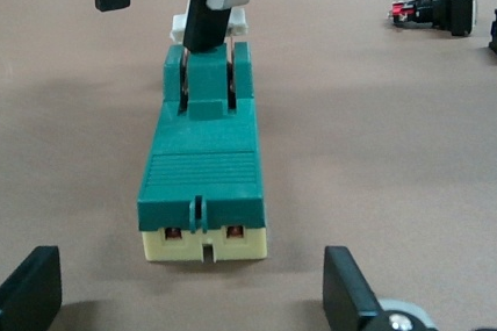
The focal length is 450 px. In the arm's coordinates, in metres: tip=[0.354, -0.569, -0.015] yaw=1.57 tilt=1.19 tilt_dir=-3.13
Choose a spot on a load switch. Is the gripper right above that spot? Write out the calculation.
Load switch: at (200, 166)
Where the gripper would land: (192, 272)
Offset right in the picture ≈ 0.005 m
Offset up in the picture ≈ 0.016 m
Picture right, in the arm's axes = (cos(yaw), sin(yaw)) = (cos(1.57), sin(1.57)) = (0.001, 1.000)
Picture up, in the arm's axes = (-sin(yaw), cos(yaw)) = (-1.000, 0.001)
Move = offset right × picture right + offset up × picture up = 0.005 × (0.001, 1.000) + 0.016 × (-1.000, 0.001) = (-0.016, 0.005) m
New position = tip + move = (0.354, -0.569) + (-0.016, 0.005) = (0.338, -0.564) m
Distance to move = √((-0.016)² + 0.005²) = 0.017 m
Lined up (within 0.02 m)? 0.017 < 0.02, so yes
